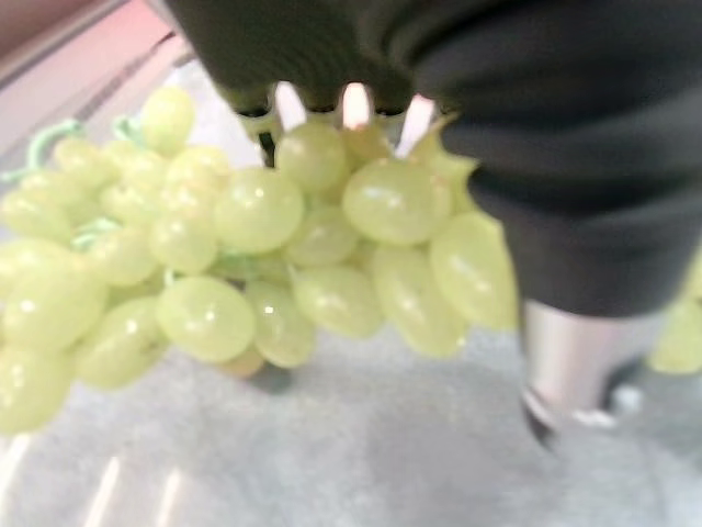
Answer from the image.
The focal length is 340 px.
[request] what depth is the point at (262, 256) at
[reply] Looks like 12.6 centimeters.
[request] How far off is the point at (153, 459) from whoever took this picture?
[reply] Its depth is about 48.5 centimeters.
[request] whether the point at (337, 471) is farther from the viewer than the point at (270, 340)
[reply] Yes.
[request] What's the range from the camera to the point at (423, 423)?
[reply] I'd estimate 45.7 centimeters.
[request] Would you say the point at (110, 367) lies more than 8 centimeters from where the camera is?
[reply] Yes.
